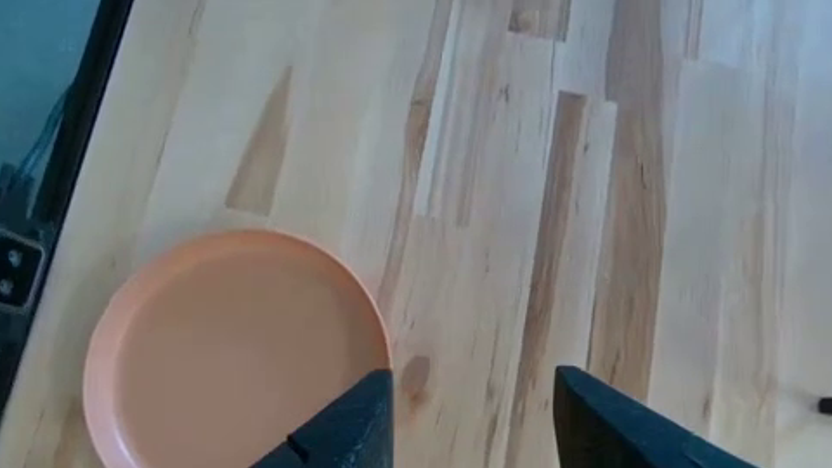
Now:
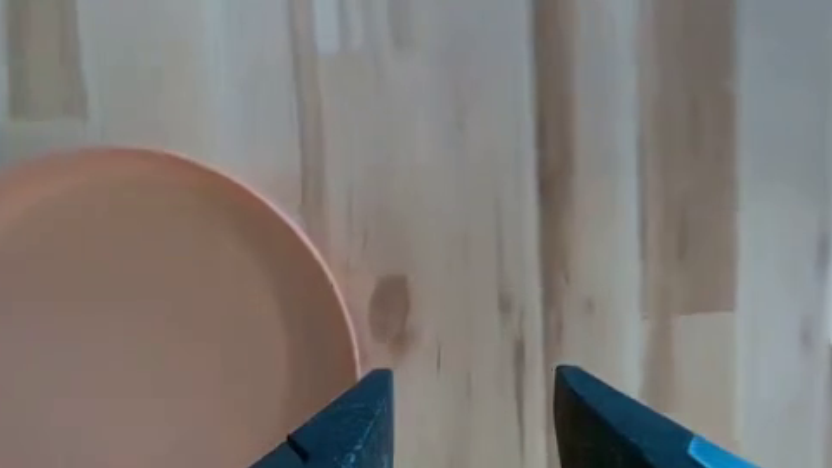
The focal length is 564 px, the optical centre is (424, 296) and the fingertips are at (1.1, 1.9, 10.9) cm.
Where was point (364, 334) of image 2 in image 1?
[395, 387]
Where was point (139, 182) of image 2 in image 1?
[287, 258]
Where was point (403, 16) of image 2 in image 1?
[465, 208]
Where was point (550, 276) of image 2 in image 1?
[523, 380]
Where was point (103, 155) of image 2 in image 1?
[272, 236]
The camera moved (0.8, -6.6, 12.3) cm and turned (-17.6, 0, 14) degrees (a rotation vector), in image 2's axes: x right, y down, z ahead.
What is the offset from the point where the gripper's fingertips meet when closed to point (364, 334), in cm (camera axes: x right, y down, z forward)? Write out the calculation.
In image 1: (395, 387)
Lens distortion: small
Without the rotation = (395, 387) rotated by (17.6, 0, -14) degrees = (397, 218)
Parallax in y = 218 - 334 = -116 px
Pixels from centre = 218 - 296 = -78 px
Depth = (focal length * move down - pixels from centre * move ahead) / parallax = (564 * (-6.6) - (-78) * 12.3) / (-116) = (-3722.4 - (-959.4)) / (-116) = -2763 / (-116) = 23.8 cm
Right of the camera = (x - centre x) * depth / focal length = (364 - 424) * 23.8 / 564 = -2.5 cm
Down from the camera = (y - centre y) * depth / focal length = (334 - 296) * 23.8 / 564 = 1.6 cm
Offset = (right, down, depth) - fingertips = (-2.5, 1.6, 23.8) - (1.1, 1.9, 10.9) = (-3.6, -0.3, 12.9) cm
Is that point where the fingertips would close? no
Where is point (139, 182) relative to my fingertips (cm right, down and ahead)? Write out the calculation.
In image 1: (287, 258)
Lens distortion: small
Without the rotation = (287, 258) rotated by (17.6, 0, -14) degrees = (251, 114)
Parallax in x = 251 - 139 = 112 px
Pixels from centre = 251 - 424 = -173 px
Depth = (focal length * move right - pixels from centre * move ahead) / parallax = (564 * 0.8 - (-173) * 12.3) / 112 = (451.2 - (-2127.9)) / 112 = 2579.1 / 112 = 23.0 cm
Right of the camera ~ -11.8 cm
Down from the camera ~ -4.7 cm
Offset = (right, down, depth) - fingertips = (-11.8, -4.7, 23.0) - (1.1, 1.9, 10.9) = (-12.9, -6.6, 12.1) cm
Is that point where the fingertips would close? no
